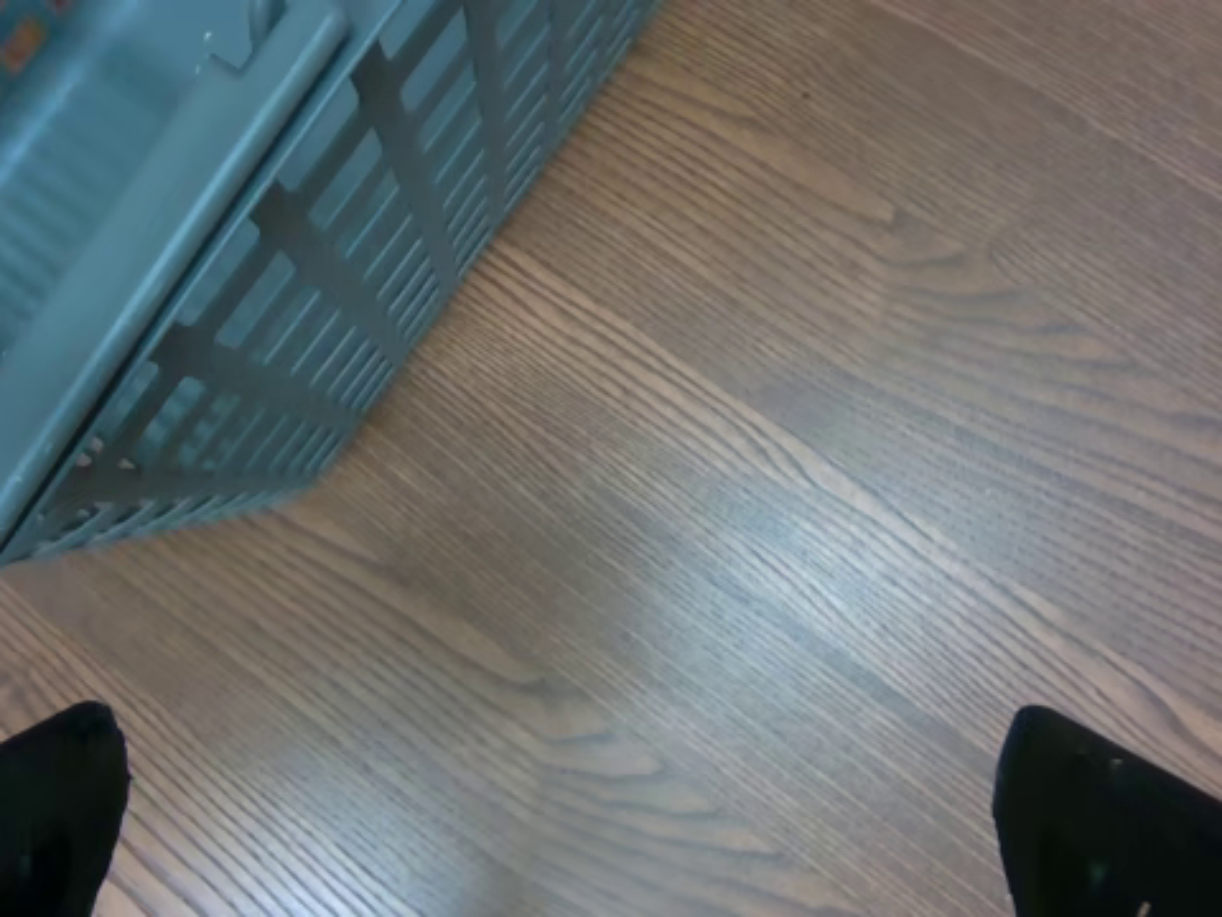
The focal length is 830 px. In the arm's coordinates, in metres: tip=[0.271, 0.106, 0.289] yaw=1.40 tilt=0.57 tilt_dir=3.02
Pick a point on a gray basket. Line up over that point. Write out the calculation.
Gray basket: pixel (118, 217)
Where the gripper would land: (564, 607)
Offset right in the image ≈ -0.075 m
Offset up in the image ≈ 0.079 m
Image right, in the arm's axes = (cos(yaw), sin(yaw)) = (cos(1.40), sin(1.40)) = (0.170, 0.985)
Image up, in the arm's axes = (-sin(yaw), cos(yaw)) = (-0.985, 0.170)
Move = offset right · image right + offset up · image up = -0.075 · (0.170, 0.985) + 0.079 · (-0.985, 0.170) = (-0.091, -0.060) m
Target = tip + move = (0.271, 0.106) + (-0.091, -0.060) = (0.180, 0.046) m
Length of the move = √((-0.091)² + (-0.060)²) = 0.109 m
Lined up to begin with (within 0.02 m)? 0.109 ≥ 0.02, so no
